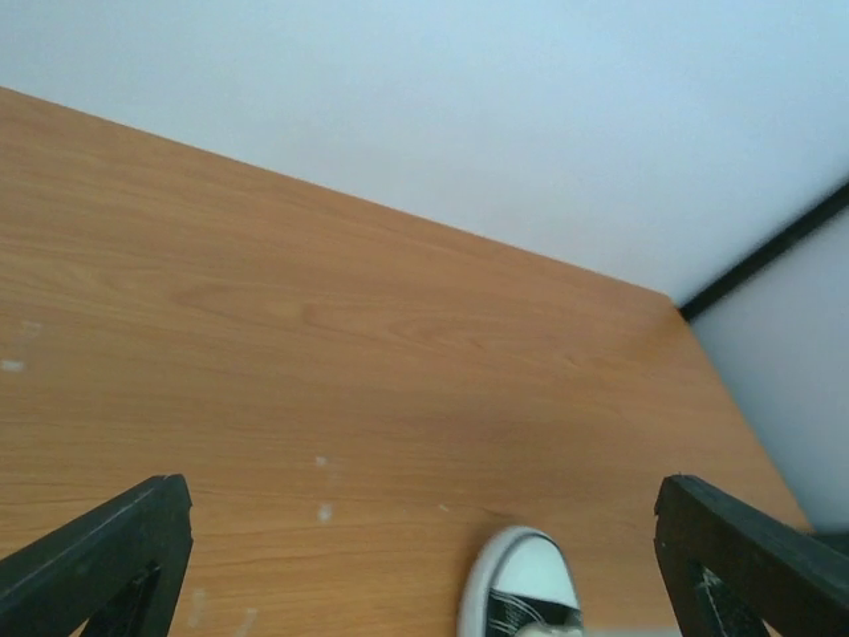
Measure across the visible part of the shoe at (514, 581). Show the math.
Actual span: about 7.9 cm
Edge pixels: (467, 581), (572, 581)
Span in pixels = 572 - 467 = 105 px
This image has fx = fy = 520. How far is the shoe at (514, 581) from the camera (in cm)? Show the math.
Distance = focal length * actual span / span in pixels = 520 * 7.9 / 105 = 39.1 cm
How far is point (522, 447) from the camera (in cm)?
50.1
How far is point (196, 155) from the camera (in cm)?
53.3
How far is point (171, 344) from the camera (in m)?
0.385
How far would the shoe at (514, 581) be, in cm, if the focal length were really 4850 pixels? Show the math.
Distance = focal length * actual span / span in pixels = 4850 * 7.9 / 105 = 364.9 cm
